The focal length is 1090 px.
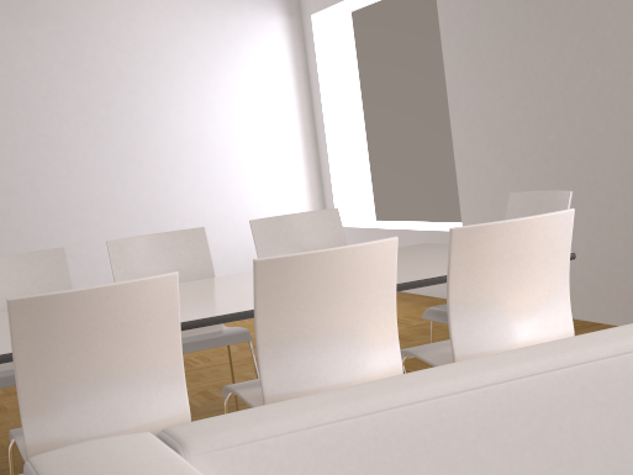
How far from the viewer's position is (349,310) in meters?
3.36

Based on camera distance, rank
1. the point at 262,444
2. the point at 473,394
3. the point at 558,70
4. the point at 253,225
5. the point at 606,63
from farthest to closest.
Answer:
the point at 558,70, the point at 606,63, the point at 253,225, the point at 473,394, the point at 262,444

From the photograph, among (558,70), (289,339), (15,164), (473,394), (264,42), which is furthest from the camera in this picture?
(264,42)

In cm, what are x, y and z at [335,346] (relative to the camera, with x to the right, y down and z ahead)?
(6, 33, 336)

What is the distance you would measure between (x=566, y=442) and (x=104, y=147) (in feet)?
26.9

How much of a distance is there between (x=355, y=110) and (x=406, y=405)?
28.3 feet

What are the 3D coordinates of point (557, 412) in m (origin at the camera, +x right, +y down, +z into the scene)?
(0.36, 0.26, 1.64)

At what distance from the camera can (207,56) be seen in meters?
9.77

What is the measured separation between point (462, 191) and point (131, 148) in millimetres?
3195

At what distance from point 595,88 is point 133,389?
156 inches

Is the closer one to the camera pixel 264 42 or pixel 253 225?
pixel 253 225

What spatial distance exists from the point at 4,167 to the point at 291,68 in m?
2.72

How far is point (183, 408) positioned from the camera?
3209 mm

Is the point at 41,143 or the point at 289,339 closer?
the point at 289,339

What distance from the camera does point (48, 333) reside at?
300 cm

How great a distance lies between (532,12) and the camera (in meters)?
6.69

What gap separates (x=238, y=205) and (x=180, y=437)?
8.46 m

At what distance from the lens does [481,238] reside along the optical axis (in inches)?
137

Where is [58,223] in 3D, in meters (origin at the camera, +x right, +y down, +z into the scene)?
(-2.18, -0.12, 9.32)

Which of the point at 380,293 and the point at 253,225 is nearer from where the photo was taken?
the point at 380,293

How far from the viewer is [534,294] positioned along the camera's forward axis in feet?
11.9

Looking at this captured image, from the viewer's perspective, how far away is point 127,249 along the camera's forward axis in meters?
5.12

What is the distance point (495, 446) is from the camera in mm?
1597
